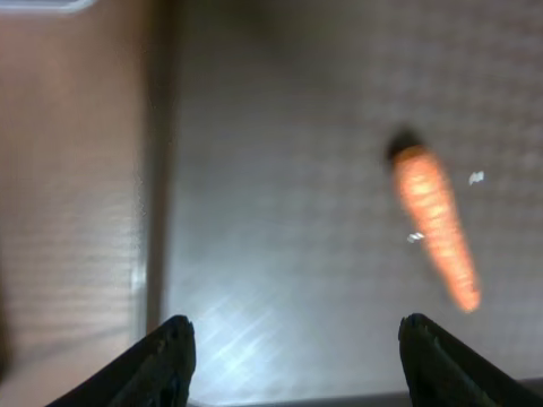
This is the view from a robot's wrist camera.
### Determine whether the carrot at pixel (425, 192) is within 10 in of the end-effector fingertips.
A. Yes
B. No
A. Yes

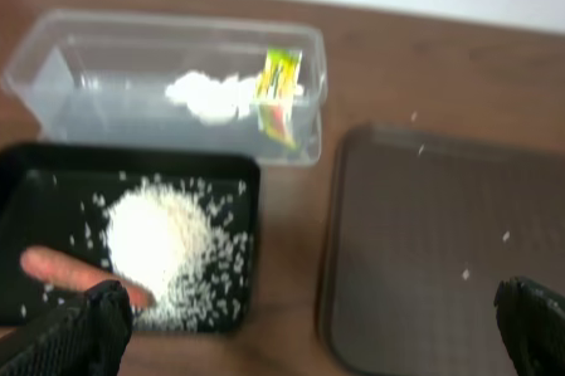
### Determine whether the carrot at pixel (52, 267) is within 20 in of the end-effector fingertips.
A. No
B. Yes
B. Yes

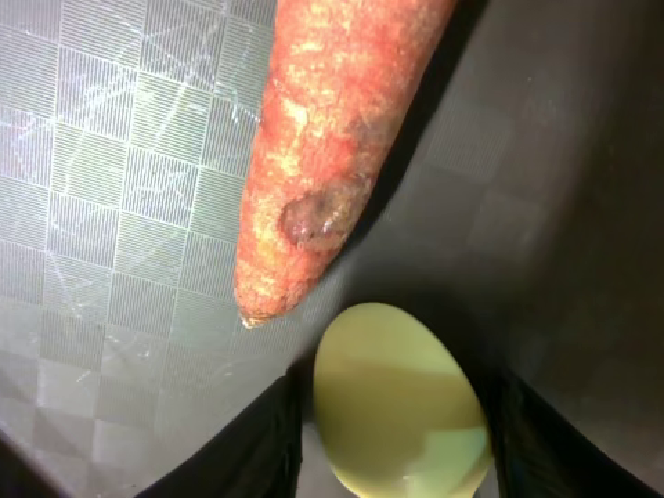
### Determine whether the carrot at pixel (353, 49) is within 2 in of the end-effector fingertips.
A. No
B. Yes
A. No

